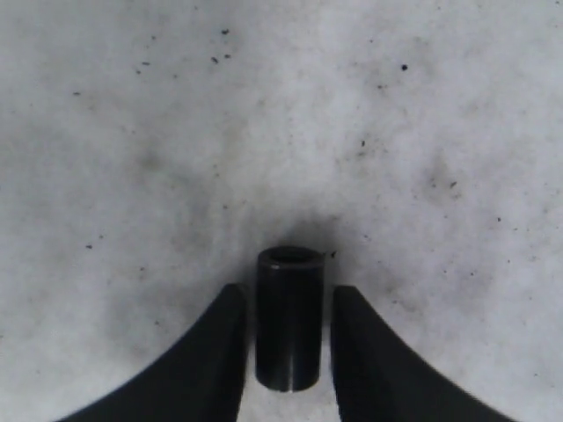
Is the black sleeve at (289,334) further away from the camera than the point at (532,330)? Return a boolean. False
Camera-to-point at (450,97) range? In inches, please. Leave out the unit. 4.7
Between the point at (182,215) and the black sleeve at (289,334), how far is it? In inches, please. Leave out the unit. 1.6
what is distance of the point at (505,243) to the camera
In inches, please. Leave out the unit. 5.1
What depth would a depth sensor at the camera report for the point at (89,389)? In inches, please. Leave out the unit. 4.8
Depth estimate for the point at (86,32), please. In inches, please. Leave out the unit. 4.1
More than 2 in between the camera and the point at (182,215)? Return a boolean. True
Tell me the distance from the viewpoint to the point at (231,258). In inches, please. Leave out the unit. 4.7
